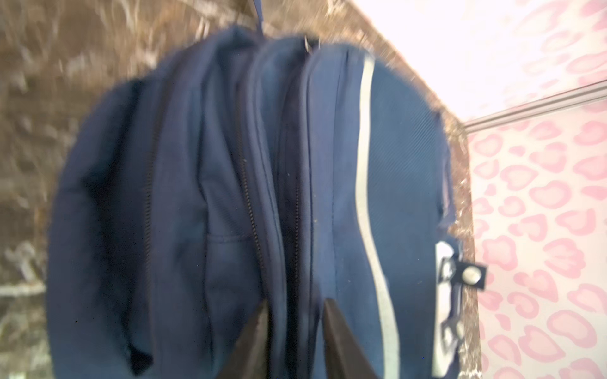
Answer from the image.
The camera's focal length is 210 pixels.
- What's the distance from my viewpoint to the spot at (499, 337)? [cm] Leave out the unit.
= 58.9
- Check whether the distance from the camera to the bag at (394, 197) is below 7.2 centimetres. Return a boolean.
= false
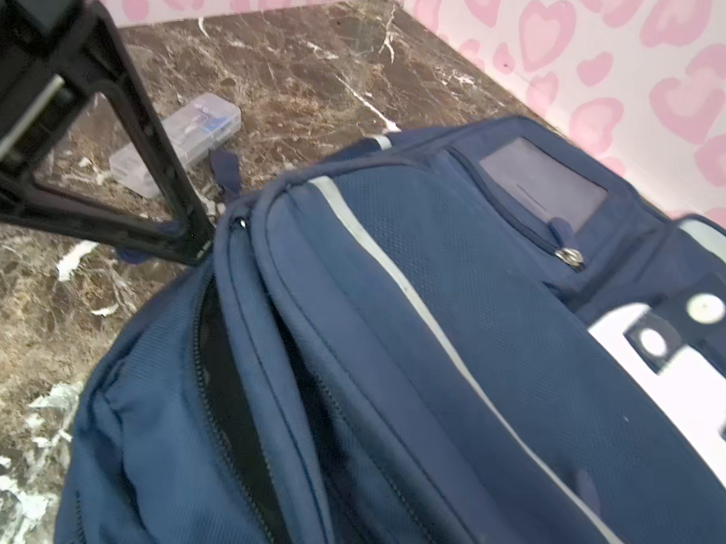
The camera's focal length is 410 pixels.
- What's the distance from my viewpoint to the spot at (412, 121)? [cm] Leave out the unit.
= 46.9
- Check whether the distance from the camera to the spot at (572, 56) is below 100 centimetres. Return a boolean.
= true
